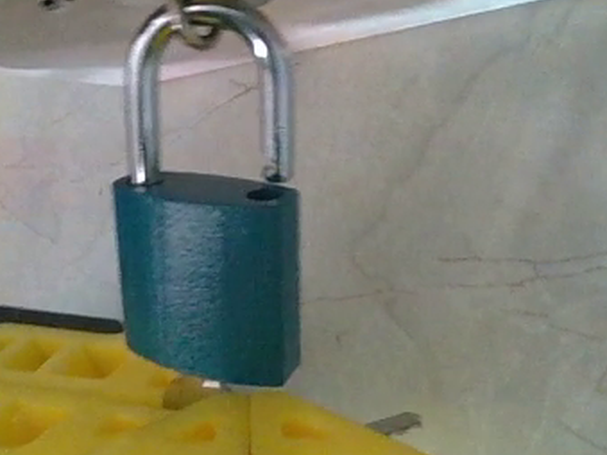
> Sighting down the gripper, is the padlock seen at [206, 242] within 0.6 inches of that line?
no
